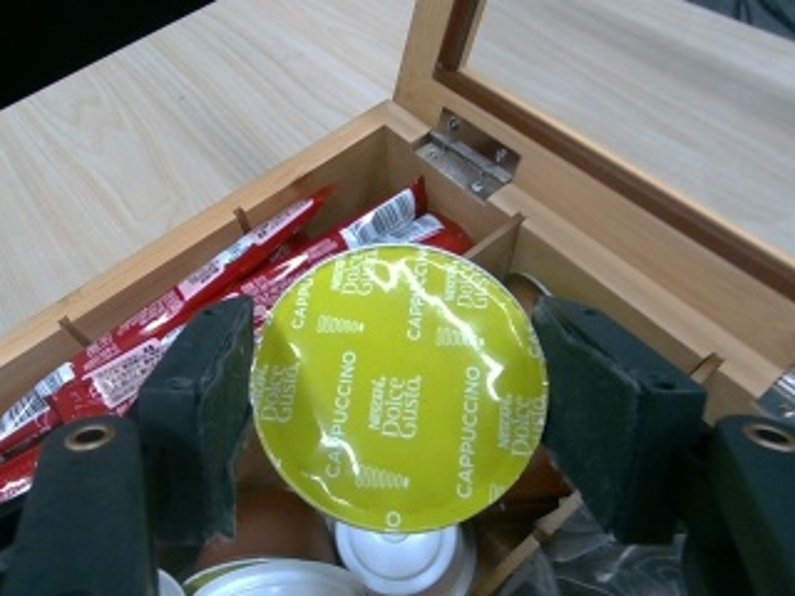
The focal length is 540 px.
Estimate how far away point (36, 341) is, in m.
0.175
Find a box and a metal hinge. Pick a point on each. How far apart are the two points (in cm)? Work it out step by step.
Box: at (614, 239), depth ≈ 16.7 cm
Metal hinge: at (468, 155), depth ≈ 19.9 cm
Difference across the image ≈ 5.2 cm
Depth difference = 19.9 − 16.7 = 3.2 cm
Total distance = √(difference across the image² + depth difference²) = √(5.2² + 3.2²) = 6.1 cm
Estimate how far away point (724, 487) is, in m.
0.060
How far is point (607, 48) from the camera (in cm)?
33.9
